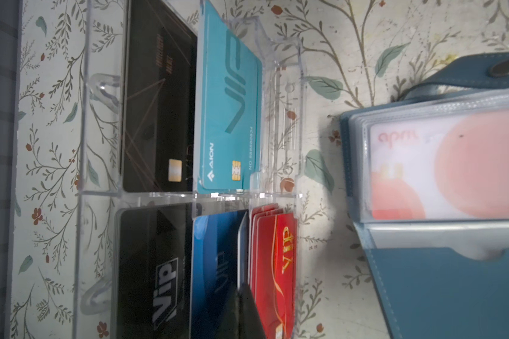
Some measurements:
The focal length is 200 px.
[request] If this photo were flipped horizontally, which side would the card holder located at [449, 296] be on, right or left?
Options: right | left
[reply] left
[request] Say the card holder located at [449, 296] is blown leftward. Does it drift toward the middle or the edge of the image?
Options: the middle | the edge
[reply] the middle
